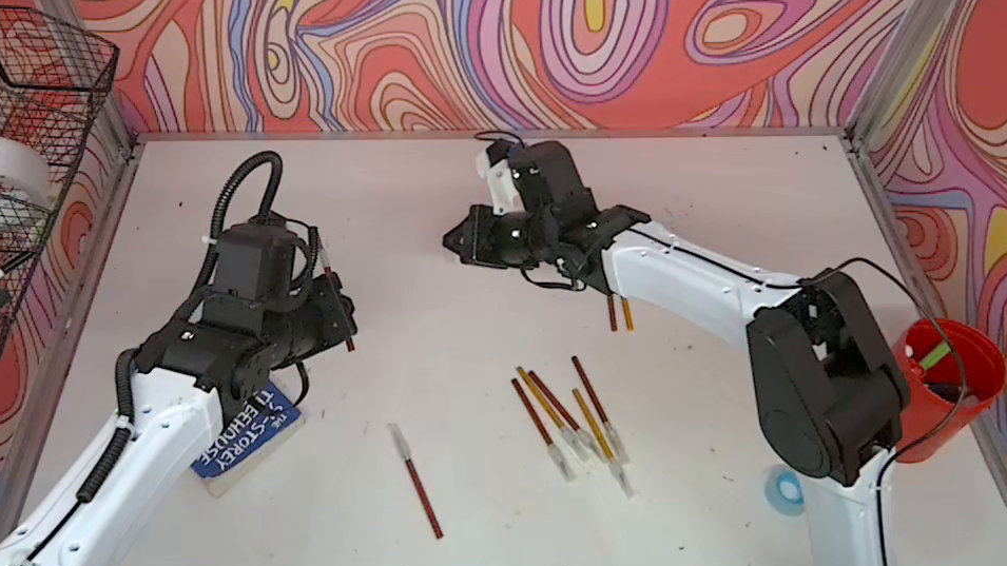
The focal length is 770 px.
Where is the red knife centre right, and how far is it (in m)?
(616, 441), 0.906 m
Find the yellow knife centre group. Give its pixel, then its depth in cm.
(520, 371), 96.7 cm
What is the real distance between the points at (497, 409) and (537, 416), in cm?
4.9
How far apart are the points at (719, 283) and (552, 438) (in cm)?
37.9
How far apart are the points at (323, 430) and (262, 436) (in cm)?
7.2
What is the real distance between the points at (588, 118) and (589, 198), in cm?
49.9
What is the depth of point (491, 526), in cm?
84.6
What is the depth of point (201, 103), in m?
1.215
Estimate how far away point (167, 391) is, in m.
0.535
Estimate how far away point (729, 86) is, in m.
1.218
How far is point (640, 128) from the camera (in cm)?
127.1
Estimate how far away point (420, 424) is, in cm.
92.3
